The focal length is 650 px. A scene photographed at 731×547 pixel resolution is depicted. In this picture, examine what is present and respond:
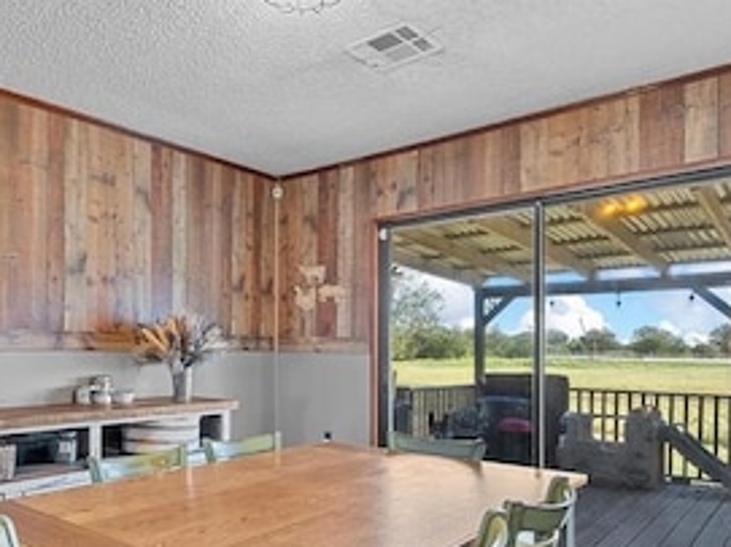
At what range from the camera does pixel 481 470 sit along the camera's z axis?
8.31 feet

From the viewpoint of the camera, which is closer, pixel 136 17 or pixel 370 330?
pixel 136 17

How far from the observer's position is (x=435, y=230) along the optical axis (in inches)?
176

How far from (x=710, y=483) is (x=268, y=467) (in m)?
2.44

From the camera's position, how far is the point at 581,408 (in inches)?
155

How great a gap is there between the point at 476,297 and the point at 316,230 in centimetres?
123

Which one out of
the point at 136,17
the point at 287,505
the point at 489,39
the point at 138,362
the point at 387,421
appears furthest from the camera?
the point at 387,421

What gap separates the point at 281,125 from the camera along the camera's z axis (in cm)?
389

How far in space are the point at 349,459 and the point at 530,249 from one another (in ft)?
6.33

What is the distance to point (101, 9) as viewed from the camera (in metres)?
2.48

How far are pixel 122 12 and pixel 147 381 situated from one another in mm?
2081

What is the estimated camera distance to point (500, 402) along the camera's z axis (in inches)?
162

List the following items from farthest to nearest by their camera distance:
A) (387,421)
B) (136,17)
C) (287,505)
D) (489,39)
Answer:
(387,421), (489,39), (136,17), (287,505)

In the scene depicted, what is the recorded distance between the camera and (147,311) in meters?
3.80

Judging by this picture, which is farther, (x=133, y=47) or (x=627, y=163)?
(x=627, y=163)

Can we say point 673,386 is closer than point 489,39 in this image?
No

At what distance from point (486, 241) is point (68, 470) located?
2.80 metres

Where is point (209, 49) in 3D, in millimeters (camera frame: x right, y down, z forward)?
(-711, -964, 2902)

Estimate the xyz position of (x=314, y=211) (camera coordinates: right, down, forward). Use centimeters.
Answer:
(-42, -42, 479)

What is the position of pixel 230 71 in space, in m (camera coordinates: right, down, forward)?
(-0.66, -0.93, 3.13)

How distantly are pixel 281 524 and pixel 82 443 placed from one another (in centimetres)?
178

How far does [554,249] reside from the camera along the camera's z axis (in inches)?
159

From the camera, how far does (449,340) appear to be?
4317 mm
